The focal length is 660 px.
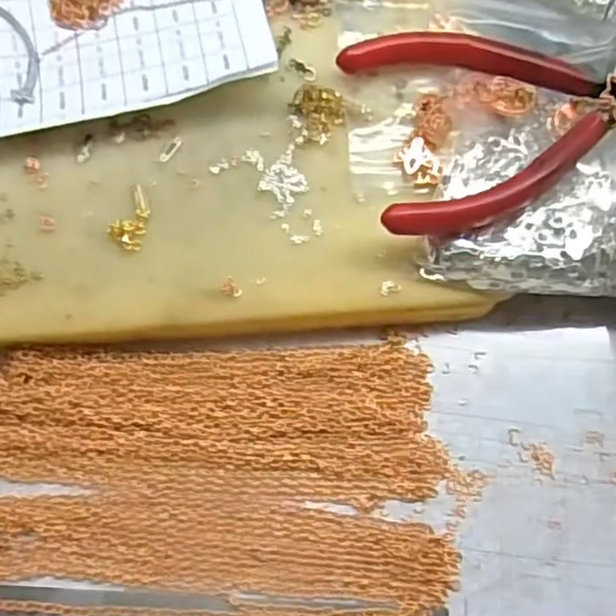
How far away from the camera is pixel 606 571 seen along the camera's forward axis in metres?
0.186

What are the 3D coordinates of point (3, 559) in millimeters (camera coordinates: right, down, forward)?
(-90, 75, 194)

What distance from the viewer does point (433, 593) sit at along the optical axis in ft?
0.606

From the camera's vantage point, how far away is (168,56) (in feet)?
0.744

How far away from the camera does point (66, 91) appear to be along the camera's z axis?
0.223 meters

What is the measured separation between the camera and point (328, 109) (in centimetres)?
22.4

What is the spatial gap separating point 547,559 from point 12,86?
8.84 inches

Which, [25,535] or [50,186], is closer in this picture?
[25,535]

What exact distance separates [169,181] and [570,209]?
0.411ft

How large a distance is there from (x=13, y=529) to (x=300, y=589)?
88mm

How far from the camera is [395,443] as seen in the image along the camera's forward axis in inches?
7.87

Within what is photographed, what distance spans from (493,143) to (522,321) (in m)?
0.057

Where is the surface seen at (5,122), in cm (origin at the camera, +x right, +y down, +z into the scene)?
(-9.4, -5.7, 21.9)

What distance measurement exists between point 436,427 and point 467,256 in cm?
5.4

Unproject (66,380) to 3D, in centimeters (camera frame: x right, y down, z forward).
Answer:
(-7.5, 2.3, 20.9)

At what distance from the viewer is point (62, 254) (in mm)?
210

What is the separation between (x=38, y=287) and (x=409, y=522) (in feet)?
0.439

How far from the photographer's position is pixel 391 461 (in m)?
0.198

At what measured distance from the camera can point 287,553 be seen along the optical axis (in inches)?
7.53
